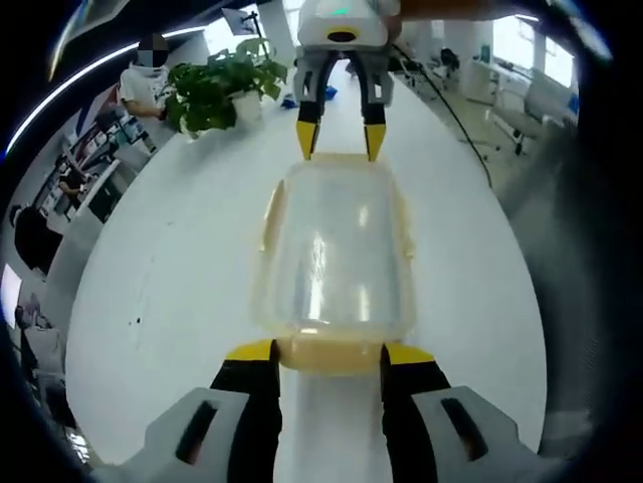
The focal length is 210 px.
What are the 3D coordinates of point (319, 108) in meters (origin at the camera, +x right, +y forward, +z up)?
(-0.008, 0.191, 0.139)

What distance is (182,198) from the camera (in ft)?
1.311

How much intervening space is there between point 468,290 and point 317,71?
285 mm

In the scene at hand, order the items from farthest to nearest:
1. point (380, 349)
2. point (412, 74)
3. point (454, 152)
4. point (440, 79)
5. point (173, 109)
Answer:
point (440, 79), point (412, 74), point (173, 109), point (454, 152), point (380, 349)

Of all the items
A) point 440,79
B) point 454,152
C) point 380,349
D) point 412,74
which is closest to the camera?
point 380,349

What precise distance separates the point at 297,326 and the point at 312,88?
236 mm

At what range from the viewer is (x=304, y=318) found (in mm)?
184

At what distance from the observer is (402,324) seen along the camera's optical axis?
178mm

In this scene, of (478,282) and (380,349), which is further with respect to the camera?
(478,282)

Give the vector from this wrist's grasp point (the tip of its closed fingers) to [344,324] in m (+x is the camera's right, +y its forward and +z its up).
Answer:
(0.017, 0.053, -0.022)

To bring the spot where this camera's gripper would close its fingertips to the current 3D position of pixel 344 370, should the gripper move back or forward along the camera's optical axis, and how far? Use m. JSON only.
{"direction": "back", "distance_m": 0.018}

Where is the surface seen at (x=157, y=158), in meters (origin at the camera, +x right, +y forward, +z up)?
(-0.789, 0.690, 0.383)

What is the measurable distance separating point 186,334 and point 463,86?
3909 mm

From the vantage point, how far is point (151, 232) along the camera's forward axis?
0.358m

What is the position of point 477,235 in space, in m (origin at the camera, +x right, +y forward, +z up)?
(0.197, 0.230, 0.007)

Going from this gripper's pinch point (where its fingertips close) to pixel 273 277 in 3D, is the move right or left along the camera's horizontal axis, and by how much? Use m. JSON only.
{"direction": "left", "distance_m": 0.055}

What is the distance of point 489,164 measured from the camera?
1399mm

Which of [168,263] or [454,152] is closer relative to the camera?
[168,263]

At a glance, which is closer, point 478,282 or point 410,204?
point 478,282

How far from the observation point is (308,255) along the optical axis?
226 mm

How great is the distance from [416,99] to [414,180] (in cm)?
43.7

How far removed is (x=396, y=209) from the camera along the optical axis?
9.86 inches

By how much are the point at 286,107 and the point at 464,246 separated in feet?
2.141

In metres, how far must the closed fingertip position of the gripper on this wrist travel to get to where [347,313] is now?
0.065

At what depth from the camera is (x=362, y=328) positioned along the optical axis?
0.573 feet

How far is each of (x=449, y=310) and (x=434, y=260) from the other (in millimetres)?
62

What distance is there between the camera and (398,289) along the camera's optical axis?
7.78 inches
